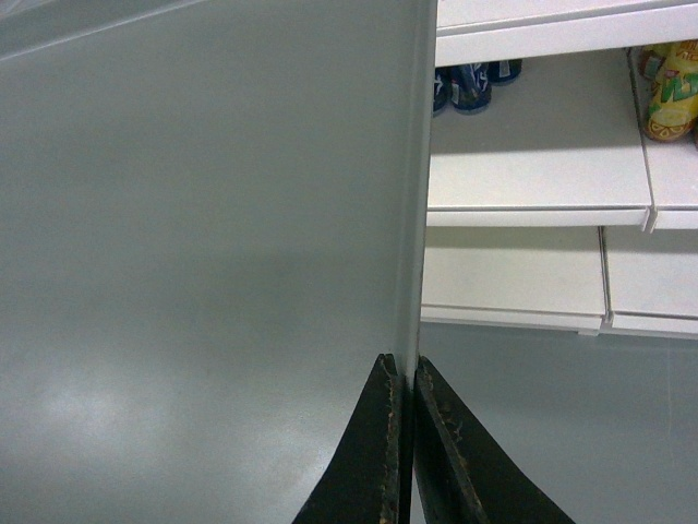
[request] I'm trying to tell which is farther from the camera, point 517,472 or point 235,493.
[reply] point 235,493
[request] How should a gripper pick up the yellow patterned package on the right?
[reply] Gently, without squeezing too hard
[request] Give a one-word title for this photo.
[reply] Shelving
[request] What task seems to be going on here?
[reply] A gripper seems to be working near store-style shelves, perhaps to pick or stock items.
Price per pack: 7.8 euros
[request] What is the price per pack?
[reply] The price per pack is 7.8 euros.
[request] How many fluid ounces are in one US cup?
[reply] 8 fluid ounces
